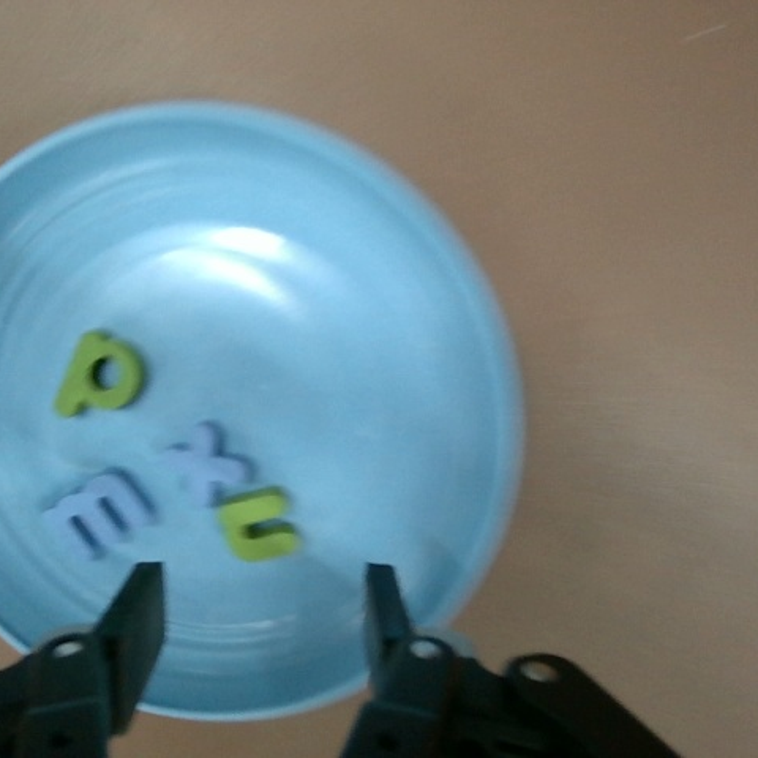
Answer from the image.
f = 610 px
<question>Sideways adjustment for the blue plate at pixel [422, 316]? Measure in cm.</question>
<answer>right by 4.8</answer>
<question>The blue plate at pixel [422, 316]: does the gripper go up or down in its camera picture to point straight at it?</question>
<answer>up</answer>
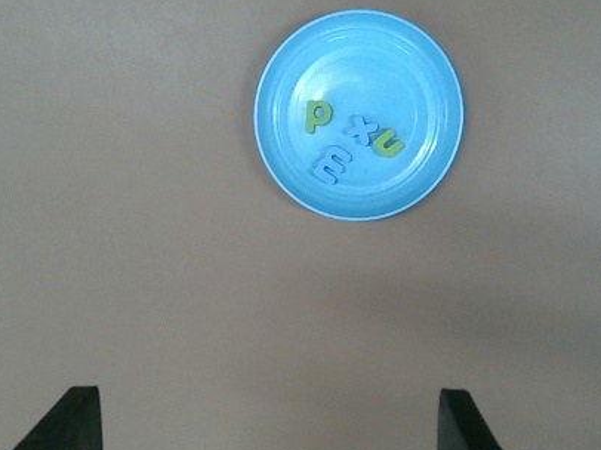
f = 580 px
<question>Sideways adjustment for the blue plate at pixel [419, 65]? Measure in cm.</question>
<answer>right by 11.9</answer>
<question>The blue plate at pixel [419, 65]: does the gripper go up or down in its camera picture to point straight at it?</question>
<answer>up</answer>
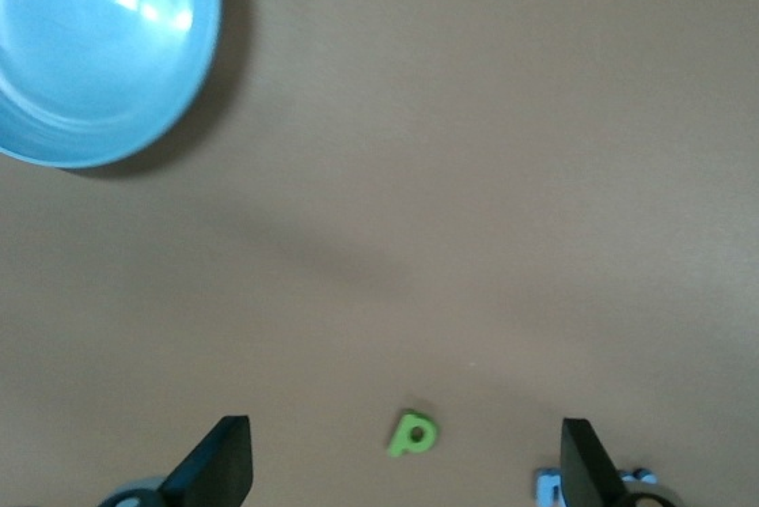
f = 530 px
<question>Sideways adjustment for the blue plate at pixel [95, 34]? Measure in cm.</question>
<answer>left by 20.0</answer>
<question>The blue plate at pixel [95, 34]: does the gripper go up or down in its camera picture to point straight at it?</question>
<answer>up</answer>
